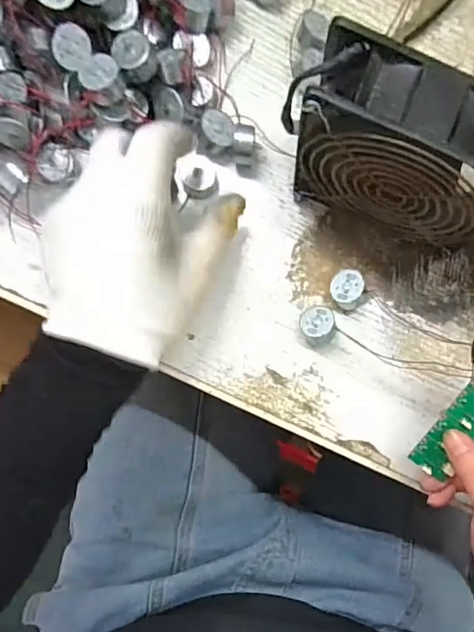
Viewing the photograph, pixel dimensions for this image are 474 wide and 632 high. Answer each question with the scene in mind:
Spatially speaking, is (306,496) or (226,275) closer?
(226,275)

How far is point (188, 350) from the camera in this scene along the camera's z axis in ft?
1.181

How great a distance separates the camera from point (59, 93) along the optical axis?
0.355 m

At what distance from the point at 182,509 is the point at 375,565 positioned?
184 mm

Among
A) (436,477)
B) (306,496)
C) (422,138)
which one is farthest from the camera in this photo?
(306,496)

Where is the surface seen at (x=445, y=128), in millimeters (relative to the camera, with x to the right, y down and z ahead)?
(102, -87, 252)

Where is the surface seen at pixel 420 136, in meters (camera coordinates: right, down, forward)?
(0.090, -0.083, 0.253)

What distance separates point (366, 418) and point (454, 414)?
0.065 meters

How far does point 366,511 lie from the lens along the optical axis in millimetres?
470

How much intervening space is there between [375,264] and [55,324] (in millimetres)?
210

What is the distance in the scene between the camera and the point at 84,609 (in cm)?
40.2

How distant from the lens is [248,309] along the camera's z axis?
1.194 feet

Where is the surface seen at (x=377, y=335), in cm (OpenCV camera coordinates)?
(10.2, 1.6, 35.6)

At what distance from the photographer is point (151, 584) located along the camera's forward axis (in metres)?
0.397

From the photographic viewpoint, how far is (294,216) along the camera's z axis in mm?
374

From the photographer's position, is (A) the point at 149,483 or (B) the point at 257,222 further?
(A) the point at 149,483

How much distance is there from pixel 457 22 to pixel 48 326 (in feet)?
1.150

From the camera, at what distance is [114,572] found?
0.422 m

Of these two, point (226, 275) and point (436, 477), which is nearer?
point (436, 477)

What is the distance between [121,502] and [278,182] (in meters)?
0.282

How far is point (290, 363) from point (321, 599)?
234 mm

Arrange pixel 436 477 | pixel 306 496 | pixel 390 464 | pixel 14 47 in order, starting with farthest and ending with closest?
pixel 306 496, pixel 14 47, pixel 390 464, pixel 436 477

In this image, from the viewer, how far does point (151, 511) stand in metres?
0.424
